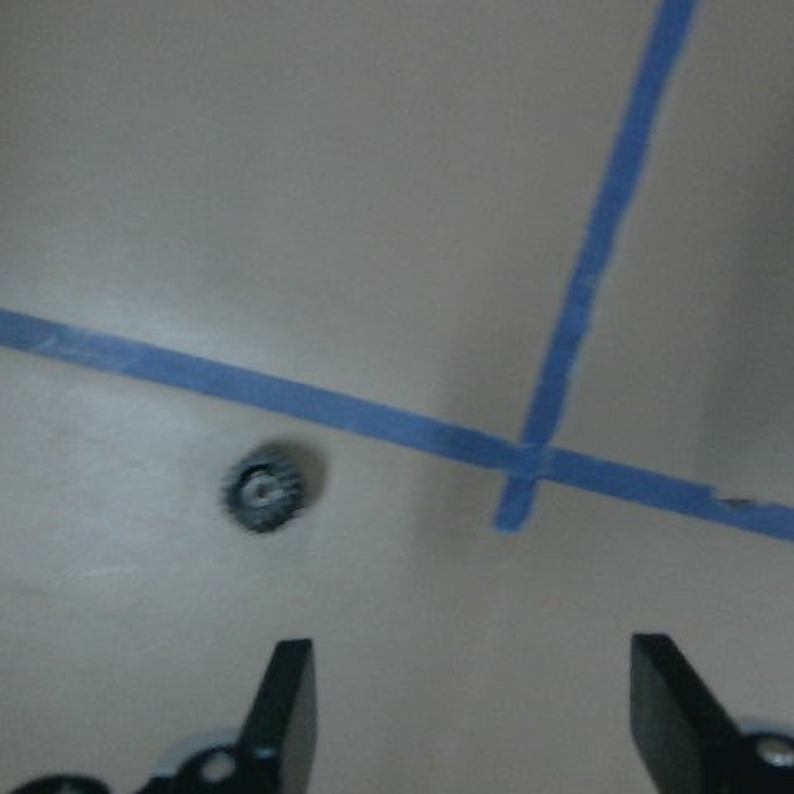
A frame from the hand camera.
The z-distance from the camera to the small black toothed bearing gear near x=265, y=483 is 22.1 centimeters.
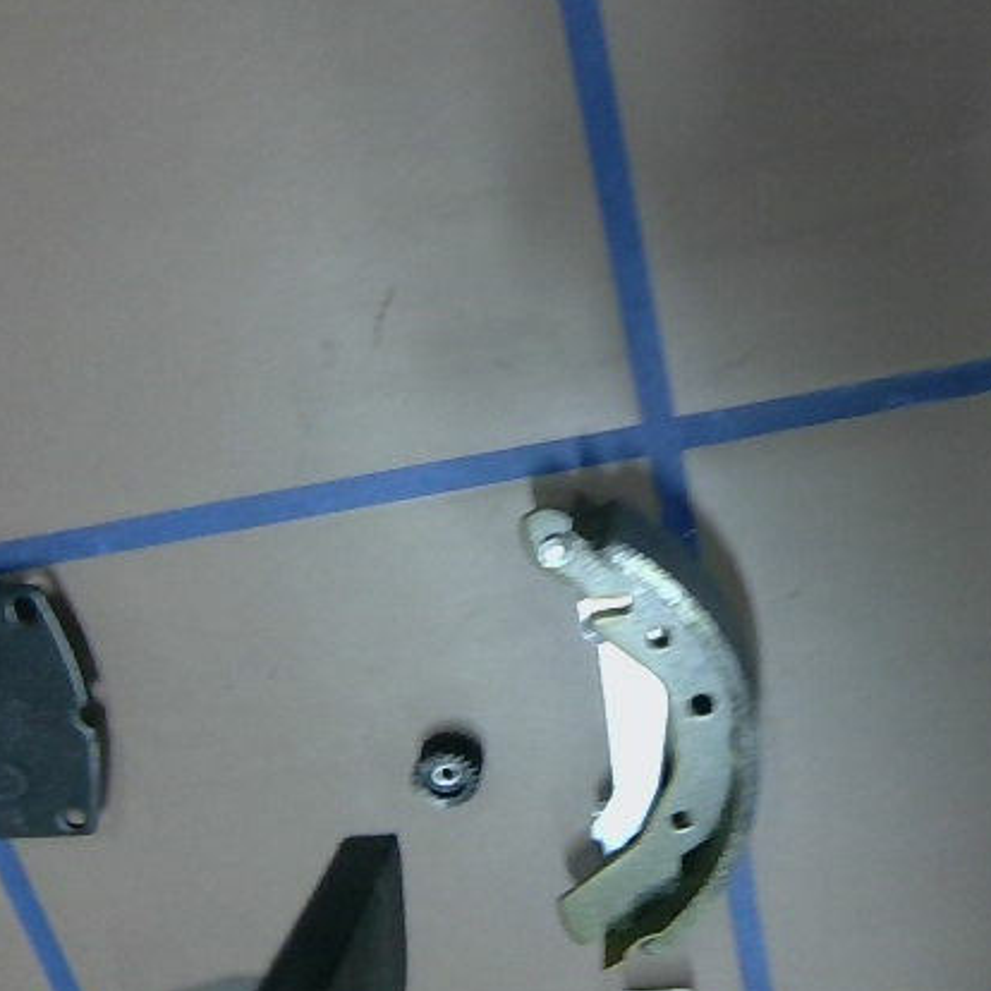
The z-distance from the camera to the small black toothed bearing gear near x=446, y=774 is 35.1 centimeters.
